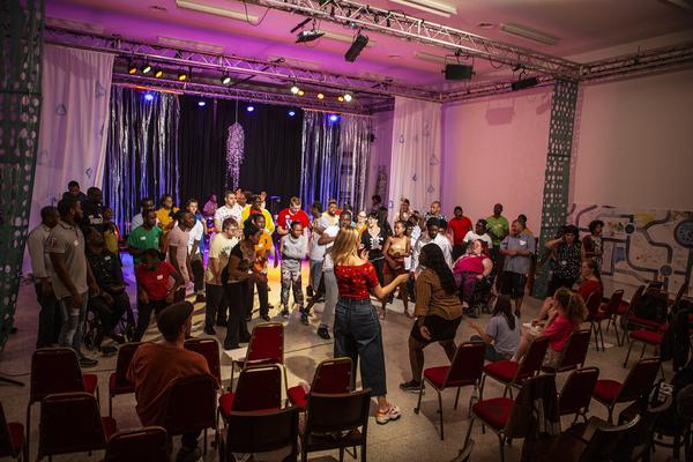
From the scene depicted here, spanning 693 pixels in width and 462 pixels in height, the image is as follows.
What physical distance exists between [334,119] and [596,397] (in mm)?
12322

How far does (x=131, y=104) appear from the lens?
12078 millimetres

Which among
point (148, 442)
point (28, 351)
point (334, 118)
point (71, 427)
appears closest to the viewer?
point (148, 442)

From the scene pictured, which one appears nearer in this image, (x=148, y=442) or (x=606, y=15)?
(x=148, y=442)

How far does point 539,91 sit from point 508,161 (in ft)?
5.25

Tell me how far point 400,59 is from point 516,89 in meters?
2.67

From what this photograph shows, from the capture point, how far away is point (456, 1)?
22.3ft

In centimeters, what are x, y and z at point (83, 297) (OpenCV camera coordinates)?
(-267, 67, 481)

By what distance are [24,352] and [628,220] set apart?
936cm

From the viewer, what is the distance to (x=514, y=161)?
10625 millimetres

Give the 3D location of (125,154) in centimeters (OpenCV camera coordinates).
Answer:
(-566, -197, 1211)

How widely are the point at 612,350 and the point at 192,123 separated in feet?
37.4

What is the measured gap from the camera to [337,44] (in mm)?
9430

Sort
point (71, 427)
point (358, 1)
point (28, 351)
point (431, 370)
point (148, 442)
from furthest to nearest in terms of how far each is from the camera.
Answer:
point (358, 1) → point (28, 351) → point (431, 370) → point (71, 427) → point (148, 442)

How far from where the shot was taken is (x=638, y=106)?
8328mm

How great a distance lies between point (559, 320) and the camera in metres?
4.51

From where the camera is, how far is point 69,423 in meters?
2.70

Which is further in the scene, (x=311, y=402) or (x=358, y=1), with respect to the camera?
(x=358, y=1)

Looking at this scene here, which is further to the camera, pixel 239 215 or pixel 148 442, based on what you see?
pixel 239 215

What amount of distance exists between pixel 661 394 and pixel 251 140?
12350 millimetres

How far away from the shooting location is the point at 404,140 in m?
11.9

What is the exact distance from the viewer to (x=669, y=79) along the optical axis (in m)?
7.86

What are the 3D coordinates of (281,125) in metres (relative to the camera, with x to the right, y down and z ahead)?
(-2.01, -3.26, 14.60)
